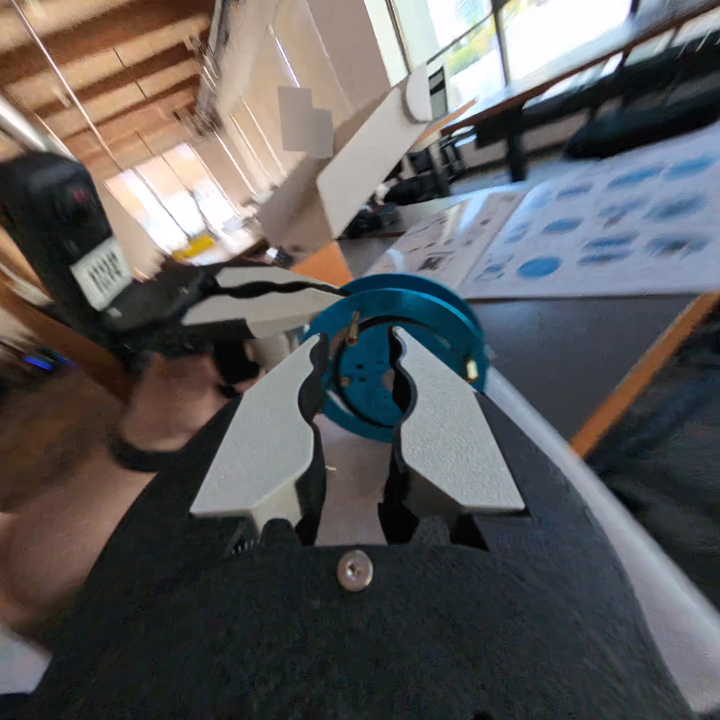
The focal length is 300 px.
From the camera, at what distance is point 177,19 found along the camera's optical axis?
152.87 inches

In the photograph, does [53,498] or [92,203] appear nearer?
[92,203]

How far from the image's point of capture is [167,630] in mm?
44

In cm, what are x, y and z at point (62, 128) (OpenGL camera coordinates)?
(-427.6, 332.9, -433.6)

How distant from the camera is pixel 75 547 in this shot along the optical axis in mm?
261

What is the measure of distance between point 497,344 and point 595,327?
0.07m

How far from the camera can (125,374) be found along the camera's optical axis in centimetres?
224.4

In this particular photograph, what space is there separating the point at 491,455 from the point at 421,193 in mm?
2297

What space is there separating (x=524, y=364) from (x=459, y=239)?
26.9 cm

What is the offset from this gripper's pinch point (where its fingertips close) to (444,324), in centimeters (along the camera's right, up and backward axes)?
(4.8, 0.7, -1.4)

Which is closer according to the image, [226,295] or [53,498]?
[226,295]

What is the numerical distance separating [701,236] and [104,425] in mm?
3606

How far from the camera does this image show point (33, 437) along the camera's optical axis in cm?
334.1

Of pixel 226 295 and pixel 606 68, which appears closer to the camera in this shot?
pixel 226 295

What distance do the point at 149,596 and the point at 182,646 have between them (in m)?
0.01

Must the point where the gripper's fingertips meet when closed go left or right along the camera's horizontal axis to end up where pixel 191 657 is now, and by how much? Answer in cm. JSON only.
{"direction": "left", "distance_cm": 2.1}

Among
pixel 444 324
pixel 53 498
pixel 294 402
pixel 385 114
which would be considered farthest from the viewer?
pixel 385 114

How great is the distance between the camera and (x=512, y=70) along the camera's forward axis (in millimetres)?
2924

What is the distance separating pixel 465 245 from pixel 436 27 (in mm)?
4426

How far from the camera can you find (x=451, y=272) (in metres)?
0.39

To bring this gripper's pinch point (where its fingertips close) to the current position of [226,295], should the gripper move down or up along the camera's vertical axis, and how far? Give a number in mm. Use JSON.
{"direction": "up", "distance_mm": 30}

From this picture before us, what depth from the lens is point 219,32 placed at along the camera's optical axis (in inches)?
167.97

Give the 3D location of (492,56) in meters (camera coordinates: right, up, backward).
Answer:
(1.310, 3.009, -2.994)

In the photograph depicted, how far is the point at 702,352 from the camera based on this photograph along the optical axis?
2.324 feet

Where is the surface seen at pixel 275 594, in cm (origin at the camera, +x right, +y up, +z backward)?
(-1.3, -3.7, -4.7)

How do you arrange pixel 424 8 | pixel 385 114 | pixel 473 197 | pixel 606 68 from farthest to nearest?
pixel 424 8 > pixel 606 68 > pixel 473 197 > pixel 385 114

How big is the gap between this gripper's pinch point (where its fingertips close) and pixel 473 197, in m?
0.51
